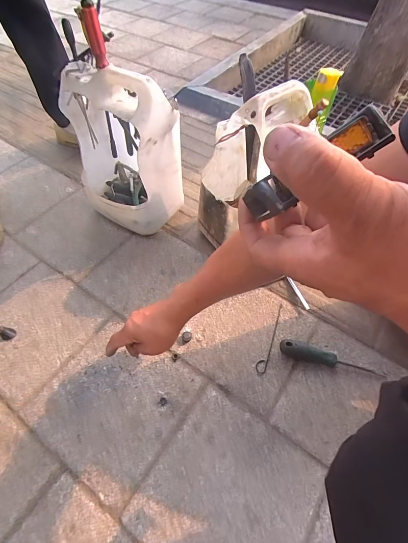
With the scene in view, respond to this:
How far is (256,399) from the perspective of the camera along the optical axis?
55.5 centimetres

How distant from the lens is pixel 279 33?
148.4cm

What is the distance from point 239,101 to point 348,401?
1.07 meters

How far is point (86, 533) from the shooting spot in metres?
0.44

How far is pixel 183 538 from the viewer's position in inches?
17.39

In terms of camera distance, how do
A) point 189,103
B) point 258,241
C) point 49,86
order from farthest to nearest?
point 189,103
point 49,86
point 258,241

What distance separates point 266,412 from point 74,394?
0.36 m

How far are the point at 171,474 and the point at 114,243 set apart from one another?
1.719 ft

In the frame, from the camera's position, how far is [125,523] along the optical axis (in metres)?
0.45

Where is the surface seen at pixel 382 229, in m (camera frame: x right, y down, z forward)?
(0.082, -0.019, 0.135)

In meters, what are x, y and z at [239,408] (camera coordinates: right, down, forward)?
(0.065, 0.253, 0.546)

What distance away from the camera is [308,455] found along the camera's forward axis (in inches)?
19.82

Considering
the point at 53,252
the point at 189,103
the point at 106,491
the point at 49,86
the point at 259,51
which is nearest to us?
the point at 106,491

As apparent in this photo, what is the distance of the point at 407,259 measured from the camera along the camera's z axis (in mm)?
134

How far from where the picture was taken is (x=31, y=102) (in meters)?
1.12

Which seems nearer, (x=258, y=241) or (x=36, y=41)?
(x=258, y=241)

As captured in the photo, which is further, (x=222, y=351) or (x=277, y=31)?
(x=277, y=31)

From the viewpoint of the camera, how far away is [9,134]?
3.297 feet

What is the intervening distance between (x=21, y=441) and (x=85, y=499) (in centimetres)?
15.2

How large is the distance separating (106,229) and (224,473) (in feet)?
2.00

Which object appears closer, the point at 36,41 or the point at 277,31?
the point at 36,41

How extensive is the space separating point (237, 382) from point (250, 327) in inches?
4.72

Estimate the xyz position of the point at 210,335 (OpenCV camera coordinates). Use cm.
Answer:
(1.3, 13.5, 62.4)
